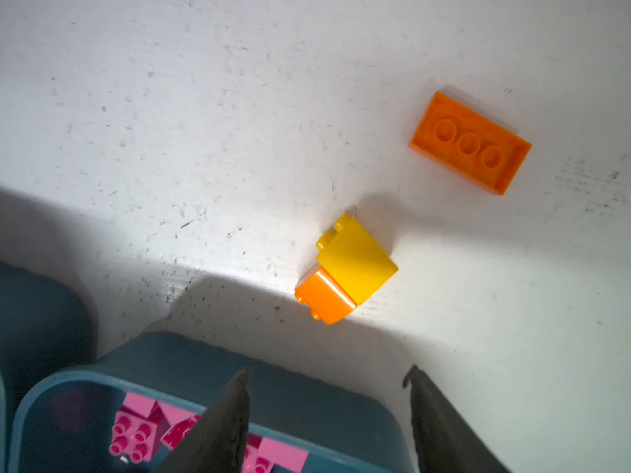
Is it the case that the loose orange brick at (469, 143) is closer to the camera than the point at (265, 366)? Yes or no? Yes.
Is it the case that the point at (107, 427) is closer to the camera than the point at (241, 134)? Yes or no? No.
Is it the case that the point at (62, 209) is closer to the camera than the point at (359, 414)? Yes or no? No.
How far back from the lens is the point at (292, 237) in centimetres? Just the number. 18.8
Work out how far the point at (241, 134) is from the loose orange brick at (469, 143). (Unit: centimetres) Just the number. 14.5
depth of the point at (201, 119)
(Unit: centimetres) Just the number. 18.3
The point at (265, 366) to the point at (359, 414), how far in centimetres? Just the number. 7.0
